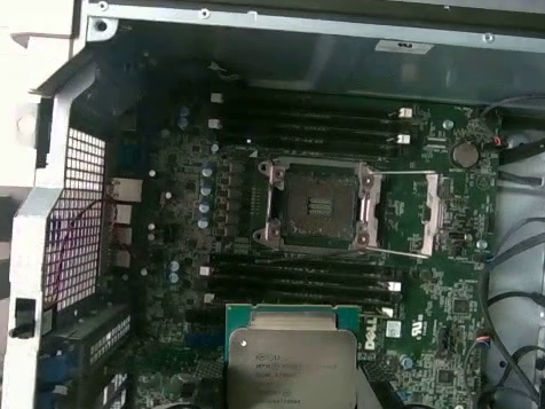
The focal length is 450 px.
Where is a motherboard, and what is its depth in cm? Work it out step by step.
Pixel: (284, 198)
Edge pixels: (119, 251), (488, 256)
Size in the image = √((488 − 119)² + (256 − 251)²) = 369 px
Actual size ≈ 30.0 cm
Distance from the camera = focal length × actual size ÷ size in the image = 450 × 30.0 ÷ 369 = 36.6 cm
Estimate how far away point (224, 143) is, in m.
0.372
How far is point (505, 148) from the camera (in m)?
0.386
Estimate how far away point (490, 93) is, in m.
0.336
